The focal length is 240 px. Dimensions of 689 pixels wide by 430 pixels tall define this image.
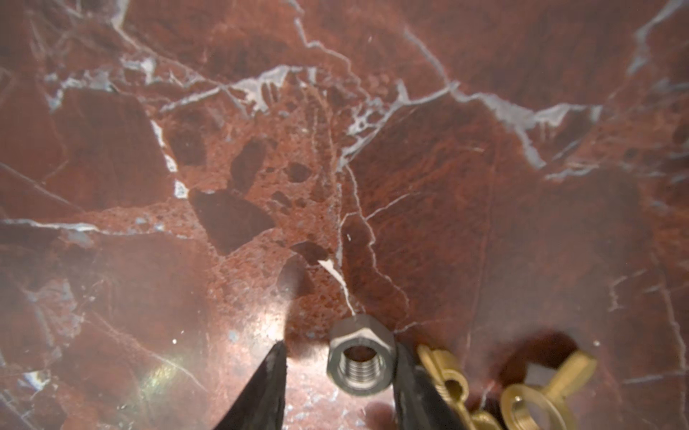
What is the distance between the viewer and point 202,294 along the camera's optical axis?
100 millimetres

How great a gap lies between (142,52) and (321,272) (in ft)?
0.314

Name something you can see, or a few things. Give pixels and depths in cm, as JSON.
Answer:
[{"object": "brass wing nut", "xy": [537, 391], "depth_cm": 8.4}, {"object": "silver nut", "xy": [361, 359], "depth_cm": 9.6}]

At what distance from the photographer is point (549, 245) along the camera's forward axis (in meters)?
0.083

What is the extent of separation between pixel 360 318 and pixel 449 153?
0.064 meters

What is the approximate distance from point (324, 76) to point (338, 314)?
0.265ft

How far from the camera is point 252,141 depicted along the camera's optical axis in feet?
0.284

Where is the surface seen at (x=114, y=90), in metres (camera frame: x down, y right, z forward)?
(-0.042, -0.079, 0.087)

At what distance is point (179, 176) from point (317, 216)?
0.053 meters

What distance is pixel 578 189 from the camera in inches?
3.14

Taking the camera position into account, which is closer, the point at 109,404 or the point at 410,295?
the point at 410,295

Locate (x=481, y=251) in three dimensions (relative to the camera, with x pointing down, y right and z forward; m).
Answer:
(0.012, 0.051, 0.086)

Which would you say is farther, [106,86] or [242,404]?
[106,86]

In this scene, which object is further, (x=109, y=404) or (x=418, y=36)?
(x=109, y=404)

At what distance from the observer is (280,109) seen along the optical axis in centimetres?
8.4

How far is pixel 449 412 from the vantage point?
0.062 meters

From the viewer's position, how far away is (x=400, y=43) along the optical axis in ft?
0.252

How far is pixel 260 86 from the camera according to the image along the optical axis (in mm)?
83
